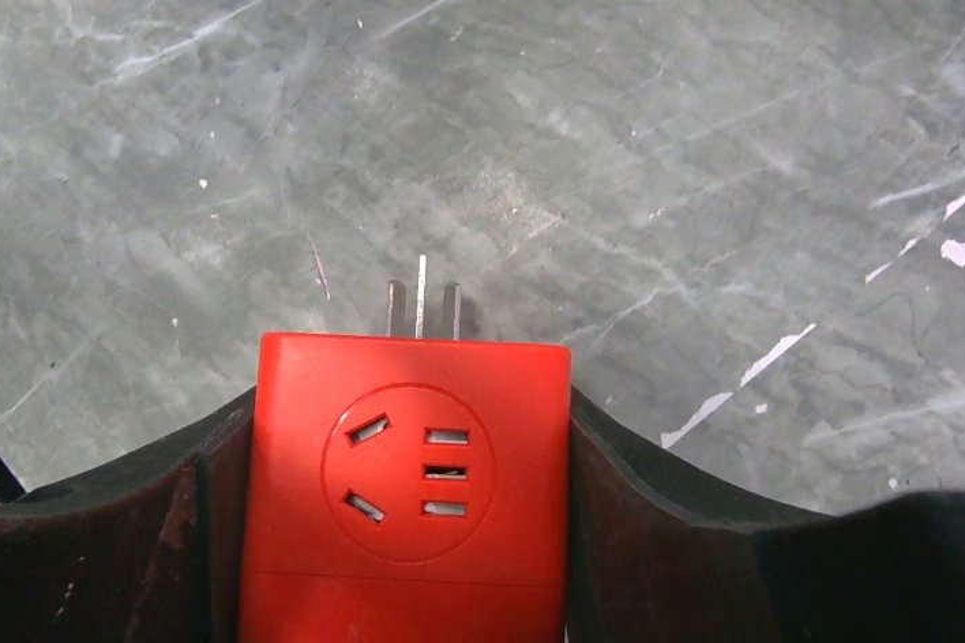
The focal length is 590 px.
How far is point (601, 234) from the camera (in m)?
0.163
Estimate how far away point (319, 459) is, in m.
0.106
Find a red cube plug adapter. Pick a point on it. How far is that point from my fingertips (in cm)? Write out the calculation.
Where the fingertips would meet: at (417, 387), depth ≈ 14.9 cm
Red cube plug adapter: at (410, 466), depth ≈ 10.5 cm
Forward = object depth - fingertip depth = 10.5 - 14.9 = -4.4 cm
Right of the fingertips ≈ 0.1 cm
Down from the fingertips ≈ 0.9 cm
Total distance = √(forward² + right² + down²) = √((-4.4)² + 0.1² + 0.9²) = 4.5 cm
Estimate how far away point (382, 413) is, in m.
0.107
